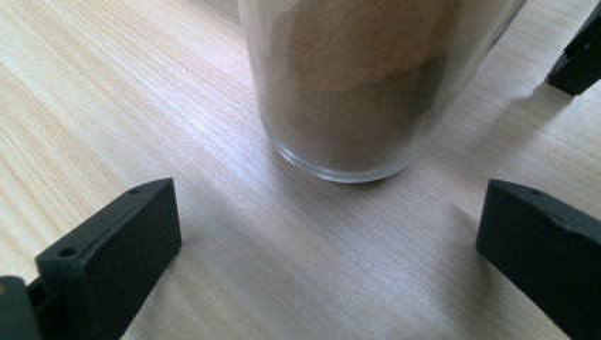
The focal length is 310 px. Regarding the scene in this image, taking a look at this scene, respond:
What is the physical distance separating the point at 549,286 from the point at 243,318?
0.323 feet

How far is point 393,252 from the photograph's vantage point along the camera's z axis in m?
0.13

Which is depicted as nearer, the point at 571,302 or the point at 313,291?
the point at 571,302

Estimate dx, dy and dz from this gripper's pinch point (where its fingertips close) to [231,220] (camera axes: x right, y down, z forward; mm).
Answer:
(-39, 14, 25)

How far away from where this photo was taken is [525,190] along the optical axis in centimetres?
8.5

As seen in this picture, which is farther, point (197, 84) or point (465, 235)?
point (197, 84)

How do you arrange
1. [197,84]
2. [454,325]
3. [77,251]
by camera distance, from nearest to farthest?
[77,251]
[454,325]
[197,84]

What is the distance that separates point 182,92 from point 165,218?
0.10m

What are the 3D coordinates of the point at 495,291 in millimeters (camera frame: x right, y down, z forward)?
(80, 49, 125)

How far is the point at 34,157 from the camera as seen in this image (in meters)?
0.15

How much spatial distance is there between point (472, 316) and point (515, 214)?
6.0 centimetres

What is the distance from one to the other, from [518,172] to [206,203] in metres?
0.15

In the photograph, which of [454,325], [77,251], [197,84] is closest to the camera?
[77,251]

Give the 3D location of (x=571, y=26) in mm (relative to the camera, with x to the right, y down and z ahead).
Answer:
(176, -93, 198)

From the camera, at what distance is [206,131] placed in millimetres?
158

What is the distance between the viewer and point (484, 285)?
0.412 feet

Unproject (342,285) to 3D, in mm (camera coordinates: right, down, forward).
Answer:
(18, 47, 125)

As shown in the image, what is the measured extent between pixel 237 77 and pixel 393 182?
0.339ft

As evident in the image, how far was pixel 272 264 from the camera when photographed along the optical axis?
0.13 meters

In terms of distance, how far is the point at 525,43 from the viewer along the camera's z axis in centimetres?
19.1

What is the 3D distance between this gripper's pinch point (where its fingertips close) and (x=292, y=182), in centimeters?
3.6

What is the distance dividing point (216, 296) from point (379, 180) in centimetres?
8.8

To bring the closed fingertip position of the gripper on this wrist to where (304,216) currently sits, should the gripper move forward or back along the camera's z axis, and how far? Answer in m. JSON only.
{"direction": "forward", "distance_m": 0.026}

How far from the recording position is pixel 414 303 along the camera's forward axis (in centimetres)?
12.2

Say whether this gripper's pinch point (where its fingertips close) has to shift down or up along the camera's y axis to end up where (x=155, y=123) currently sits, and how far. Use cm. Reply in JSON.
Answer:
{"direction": "up", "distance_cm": 3.3}

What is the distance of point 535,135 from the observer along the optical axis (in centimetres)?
15.9

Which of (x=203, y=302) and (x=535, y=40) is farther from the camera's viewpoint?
(x=535, y=40)
